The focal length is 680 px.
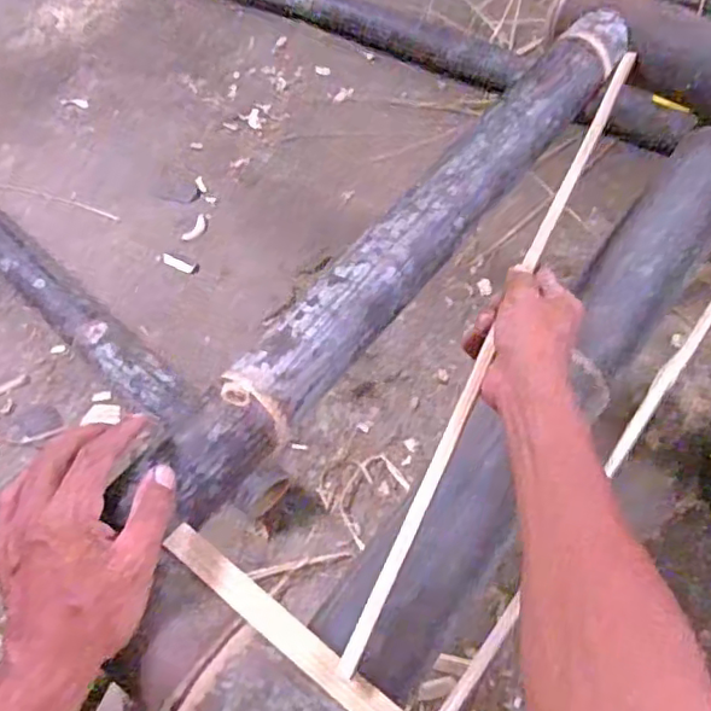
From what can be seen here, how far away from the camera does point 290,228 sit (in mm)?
1066

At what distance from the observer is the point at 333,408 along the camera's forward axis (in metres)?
0.90

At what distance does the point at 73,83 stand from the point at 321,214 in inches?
21.92

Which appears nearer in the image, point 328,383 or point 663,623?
point 663,623

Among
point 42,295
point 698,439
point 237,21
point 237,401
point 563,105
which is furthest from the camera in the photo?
point 237,21

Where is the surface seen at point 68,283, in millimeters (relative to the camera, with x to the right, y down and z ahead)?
(-402, -102, 963)

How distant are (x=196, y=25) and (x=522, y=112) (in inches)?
35.99

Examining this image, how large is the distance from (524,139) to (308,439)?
45.8 centimetres

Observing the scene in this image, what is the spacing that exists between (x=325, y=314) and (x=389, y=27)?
98.7 centimetres

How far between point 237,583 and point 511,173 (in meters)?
0.42

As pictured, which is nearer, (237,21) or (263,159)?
(263,159)

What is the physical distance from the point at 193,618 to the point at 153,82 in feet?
3.52

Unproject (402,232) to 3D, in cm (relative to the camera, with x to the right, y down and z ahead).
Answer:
(3.9, -10.2, 55.6)

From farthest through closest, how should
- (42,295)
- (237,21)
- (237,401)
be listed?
(237,21), (42,295), (237,401)

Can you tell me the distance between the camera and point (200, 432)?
0.48 metres

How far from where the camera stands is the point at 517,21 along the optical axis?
1.28 metres

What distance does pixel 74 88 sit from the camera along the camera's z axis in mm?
1232

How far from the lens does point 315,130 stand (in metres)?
1.16

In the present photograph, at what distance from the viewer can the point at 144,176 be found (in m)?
1.13

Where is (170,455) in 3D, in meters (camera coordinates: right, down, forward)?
(-0.128, 0.069, 0.477)

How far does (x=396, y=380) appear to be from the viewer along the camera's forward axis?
92.7 cm

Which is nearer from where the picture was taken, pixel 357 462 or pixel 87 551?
pixel 87 551

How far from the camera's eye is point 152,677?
1.323 feet
